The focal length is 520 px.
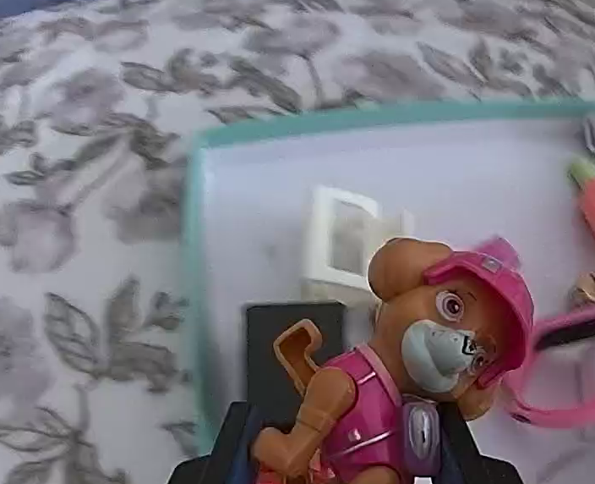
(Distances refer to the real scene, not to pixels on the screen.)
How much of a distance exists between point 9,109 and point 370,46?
10.78 inches

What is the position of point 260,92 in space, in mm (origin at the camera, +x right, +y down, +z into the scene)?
(-25, -98, 331)

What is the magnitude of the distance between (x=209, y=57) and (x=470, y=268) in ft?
0.989

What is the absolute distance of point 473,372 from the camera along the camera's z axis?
0.108m

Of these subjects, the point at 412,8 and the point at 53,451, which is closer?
the point at 53,451

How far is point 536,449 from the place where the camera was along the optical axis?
196 millimetres

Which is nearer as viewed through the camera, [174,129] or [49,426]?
[49,426]

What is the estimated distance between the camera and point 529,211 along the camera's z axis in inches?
10.53

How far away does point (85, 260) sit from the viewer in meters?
0.263

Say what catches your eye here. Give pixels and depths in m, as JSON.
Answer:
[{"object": "pink loop strap", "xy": [583, 372], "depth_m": 0.204}]

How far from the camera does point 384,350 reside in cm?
11.2

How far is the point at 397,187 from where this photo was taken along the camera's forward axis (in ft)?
0.914

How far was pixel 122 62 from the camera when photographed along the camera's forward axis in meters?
0.362

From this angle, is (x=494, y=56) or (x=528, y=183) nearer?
(x=528, y=183)

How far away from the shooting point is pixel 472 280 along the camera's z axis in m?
0.112

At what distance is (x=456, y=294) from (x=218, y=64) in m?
0.290

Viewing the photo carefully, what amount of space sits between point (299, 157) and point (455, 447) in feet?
0.722

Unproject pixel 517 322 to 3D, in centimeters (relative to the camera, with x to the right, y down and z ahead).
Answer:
(5.0, 1.8, 10.9)
